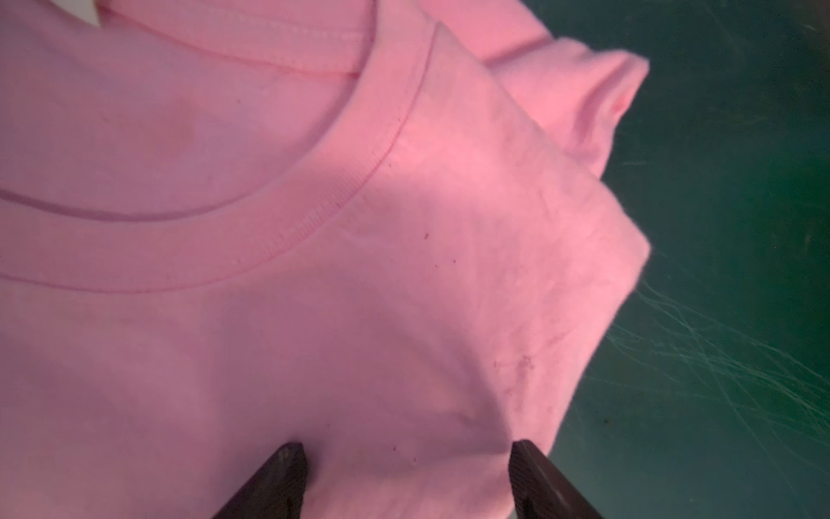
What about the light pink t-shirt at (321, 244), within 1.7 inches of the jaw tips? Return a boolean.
false
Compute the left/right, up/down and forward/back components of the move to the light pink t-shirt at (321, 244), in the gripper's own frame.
1.1 inches to the left, 2.1 inches up, 0.9 inches forward
